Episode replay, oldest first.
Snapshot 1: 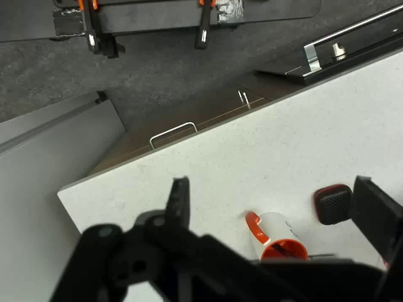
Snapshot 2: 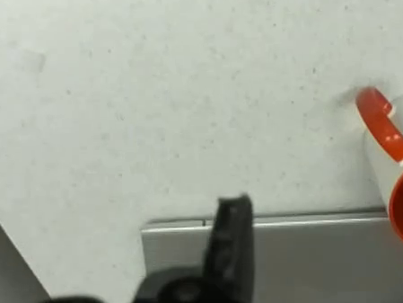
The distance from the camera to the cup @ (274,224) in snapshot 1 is 56.0 centimeters.
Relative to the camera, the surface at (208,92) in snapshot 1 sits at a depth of 151.4 centimeters.
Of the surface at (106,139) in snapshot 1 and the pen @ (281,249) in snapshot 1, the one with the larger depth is the surface at (106,139) in snapshot 1.
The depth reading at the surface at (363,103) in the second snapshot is 45.4 centimeters.
